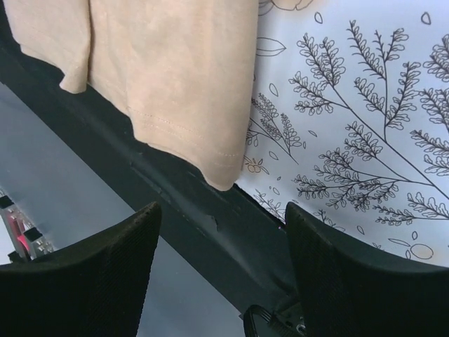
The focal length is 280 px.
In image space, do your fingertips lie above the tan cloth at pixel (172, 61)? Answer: no
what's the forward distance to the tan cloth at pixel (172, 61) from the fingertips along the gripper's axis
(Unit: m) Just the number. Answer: 0.071
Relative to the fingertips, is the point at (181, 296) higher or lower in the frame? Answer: lower
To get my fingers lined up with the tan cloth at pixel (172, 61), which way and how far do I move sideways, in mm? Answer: 30 left
